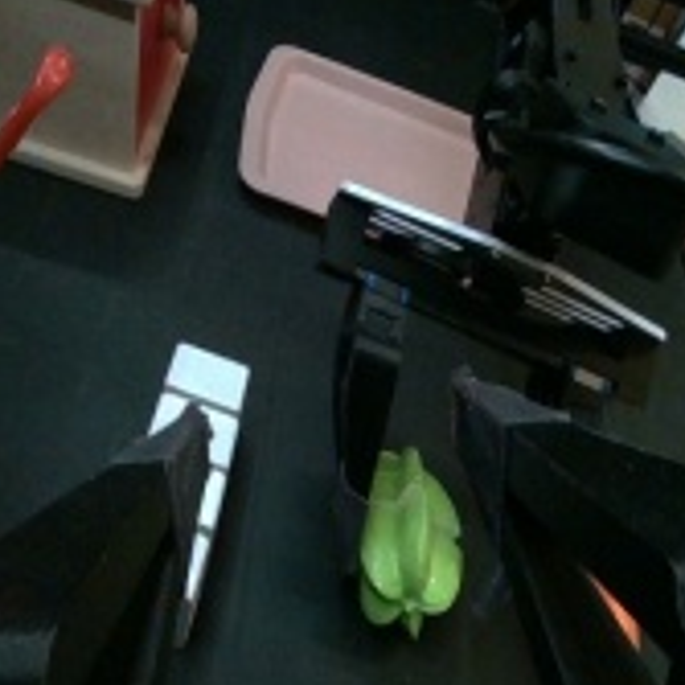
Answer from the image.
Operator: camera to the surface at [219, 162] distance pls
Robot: 42.6 cm.
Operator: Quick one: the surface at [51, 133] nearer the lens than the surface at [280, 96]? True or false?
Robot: True.
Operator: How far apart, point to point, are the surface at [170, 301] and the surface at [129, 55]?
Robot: 10.3 cm.
